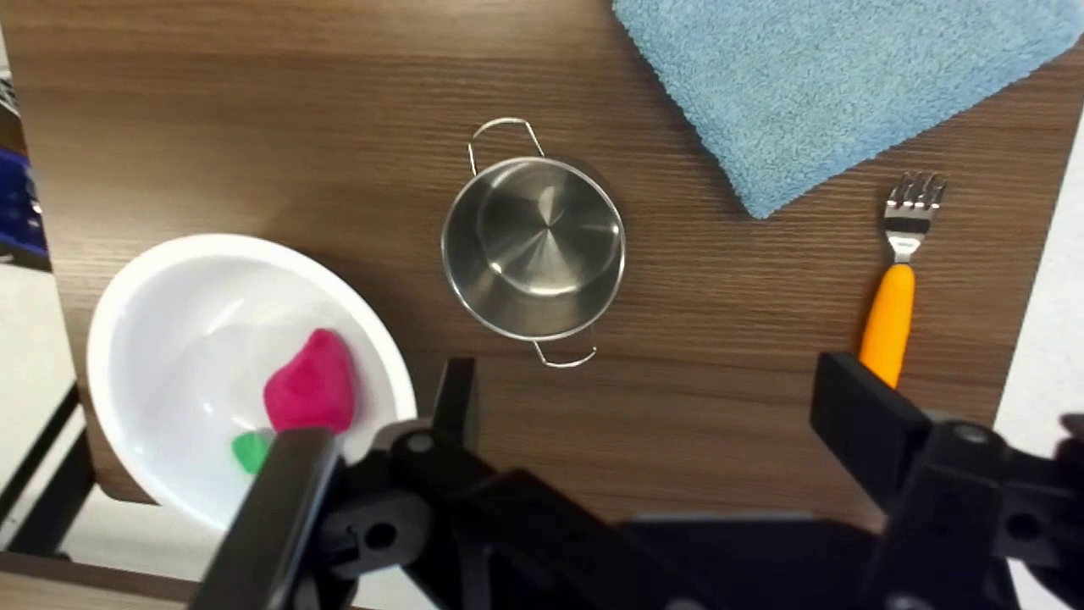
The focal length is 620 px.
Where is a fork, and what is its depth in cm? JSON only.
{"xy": [898, 297], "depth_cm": 34.5}
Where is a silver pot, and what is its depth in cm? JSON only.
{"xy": [533, 248], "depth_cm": 38.2}
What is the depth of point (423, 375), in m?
0.426
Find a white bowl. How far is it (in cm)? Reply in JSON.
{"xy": [170, 365], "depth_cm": 43.5}
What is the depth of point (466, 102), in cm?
36.5
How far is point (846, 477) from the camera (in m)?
0.400
